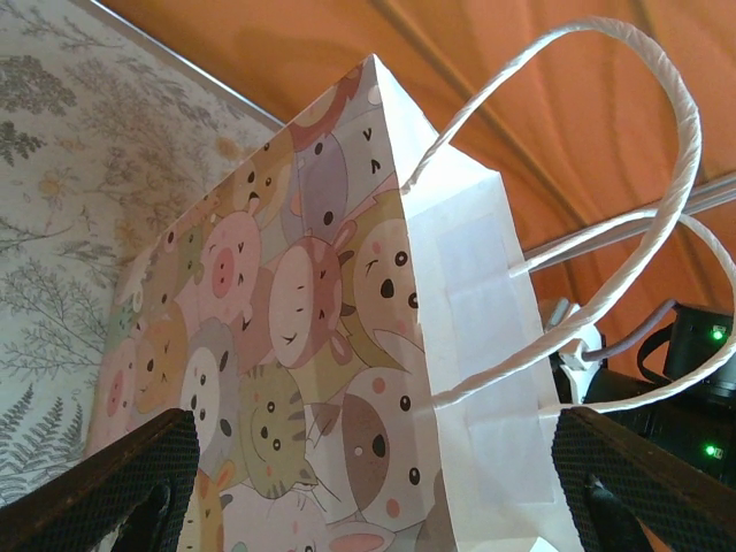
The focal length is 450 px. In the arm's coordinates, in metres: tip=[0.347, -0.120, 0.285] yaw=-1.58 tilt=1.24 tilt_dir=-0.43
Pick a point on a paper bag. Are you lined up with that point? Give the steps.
Paper bag: pixel (300, 313)
Where the gripper would land if lowered vertically: (2, 514)
Offset right in the image ≈ 0.025 m
Offset up in the image ≈ 0.060 m
Image right, in the arm's axes = (cos(yaw), sin(yaw)) = (cos(-1.58), sin(-1.58)) = (-0.009, -1.000)
Image up, in the arm's axes = (-sin(yaw), cos(yaw)) = (1.000, -0.009)
Move = offset right × image right + offset up × image up = 0.025 × (-0.009, -1.000) + 0.060 × (1.000, -0.009) = (0.060, -0.026) m
Goal = tip + move = (0.347, -0.120) + (0.060, -0.026) = (0.407, -0.146) m
Distance to move = √(0.060² + (-0.026)²) = 0.065 m
Lined up (within 0.02 m)? 0.065 ≥ 0.02, so no
